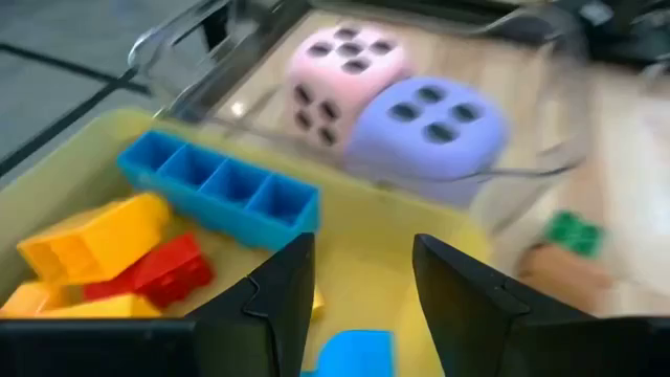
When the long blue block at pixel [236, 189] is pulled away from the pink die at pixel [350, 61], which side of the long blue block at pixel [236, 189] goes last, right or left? Right
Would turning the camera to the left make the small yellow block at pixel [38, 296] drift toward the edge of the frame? No
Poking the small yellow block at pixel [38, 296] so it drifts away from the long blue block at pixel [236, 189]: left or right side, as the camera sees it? Right
